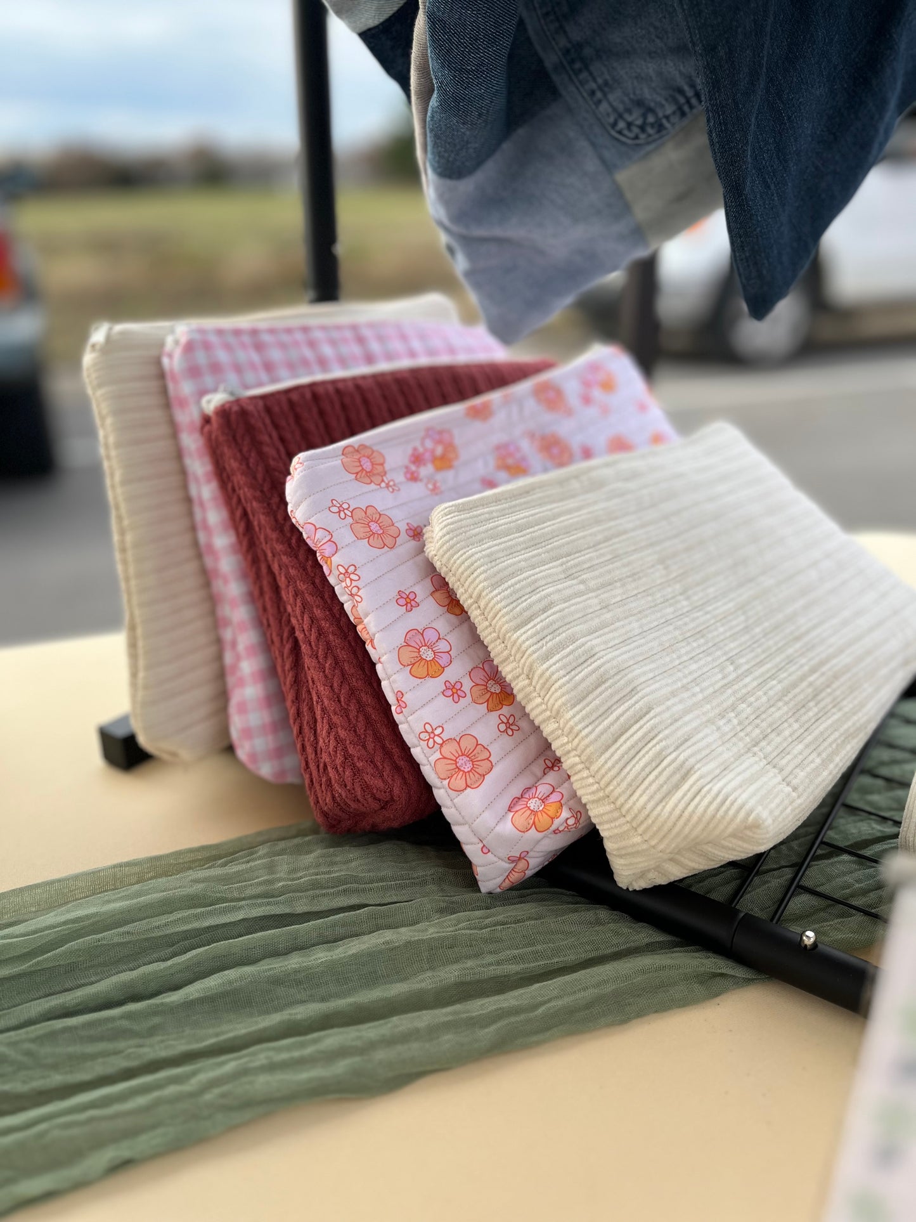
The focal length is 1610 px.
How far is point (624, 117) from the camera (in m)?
0.570
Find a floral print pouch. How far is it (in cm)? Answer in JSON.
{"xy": [423, 607], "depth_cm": 54.0}
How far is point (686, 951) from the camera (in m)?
0.512
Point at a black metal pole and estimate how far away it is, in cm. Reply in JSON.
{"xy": [640, 314], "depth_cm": 90.1}
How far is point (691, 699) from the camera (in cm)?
52.2
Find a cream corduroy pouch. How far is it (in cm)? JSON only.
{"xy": [167, 524], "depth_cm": 59.3}
